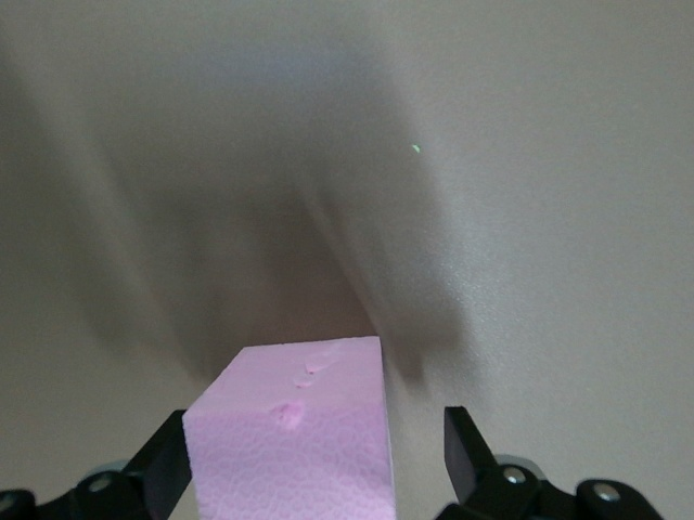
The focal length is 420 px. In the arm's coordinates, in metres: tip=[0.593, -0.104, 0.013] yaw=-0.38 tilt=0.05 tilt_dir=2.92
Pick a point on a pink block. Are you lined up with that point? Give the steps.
Pink block: at (290, 432)
Where the gripper would land: (322, 414)
Error right in the image ≈ -0.004 m
Error up in the image ≈ 0.017 m, ignoring height (the point only appears below the landing spot because of the viewpoint)
Image right, in the arm's axes = (cos(yaw), sin(yaw)) = (cos(-0.38), sin(-0.38)) = (0.929, -0.371)
Image up, in the arm's axes = (-sin(yaw), cos(yaw)) = (0.371, 0.929)
Move = error right × image right + error up × image up = -0.004 × (0.929, -0.371) + 0.017 × (0.371, 0.929) = (0.003, 0.017) m
New position = tip + move = (0.593, -0.104) + (0.003, 0.017) = (0.596, -0.087) m
Length of the move = √(0.003² + 0.017²) = 0.017 m
Lined up (within 0.02 m)? 0.017 < 0.02, so yes
